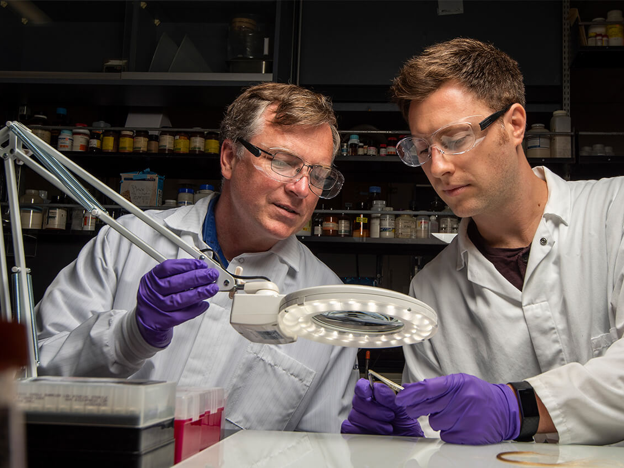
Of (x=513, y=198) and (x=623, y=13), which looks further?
(x=623, y=13)

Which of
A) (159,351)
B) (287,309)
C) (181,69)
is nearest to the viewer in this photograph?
(287,309)

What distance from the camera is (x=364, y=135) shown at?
3202 mm

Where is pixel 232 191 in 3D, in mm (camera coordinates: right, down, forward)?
(-243, -131, 1687)

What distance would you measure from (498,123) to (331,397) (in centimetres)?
85

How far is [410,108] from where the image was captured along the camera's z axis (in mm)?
1514

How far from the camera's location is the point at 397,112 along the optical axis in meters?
3.16

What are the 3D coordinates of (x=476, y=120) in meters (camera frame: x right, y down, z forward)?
(0.40, -0.28, 1.41)

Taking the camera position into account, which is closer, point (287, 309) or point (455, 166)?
point (287, 309)

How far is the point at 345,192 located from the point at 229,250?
1.84 metres

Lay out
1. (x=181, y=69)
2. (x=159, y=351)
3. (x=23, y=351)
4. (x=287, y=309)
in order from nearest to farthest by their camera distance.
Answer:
(x=23, y=351)
(x=287, y=309)
(x=159, y=351)
(x=181, y=69)

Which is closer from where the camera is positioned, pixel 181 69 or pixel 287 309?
pixel 287 309

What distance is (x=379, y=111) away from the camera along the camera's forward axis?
10.3ft

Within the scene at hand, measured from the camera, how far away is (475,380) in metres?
1.04

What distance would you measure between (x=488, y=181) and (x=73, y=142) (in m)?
2.43

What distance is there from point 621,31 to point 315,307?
3.06m

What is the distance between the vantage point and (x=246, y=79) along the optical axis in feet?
9.77

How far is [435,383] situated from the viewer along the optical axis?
3.35ft

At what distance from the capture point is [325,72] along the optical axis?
3.20m

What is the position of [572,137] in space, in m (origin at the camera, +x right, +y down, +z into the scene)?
(1.32, -0.49, 2.95)

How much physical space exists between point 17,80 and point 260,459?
2965 millimetres

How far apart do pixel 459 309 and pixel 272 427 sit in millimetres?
589

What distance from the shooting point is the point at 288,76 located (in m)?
3.25
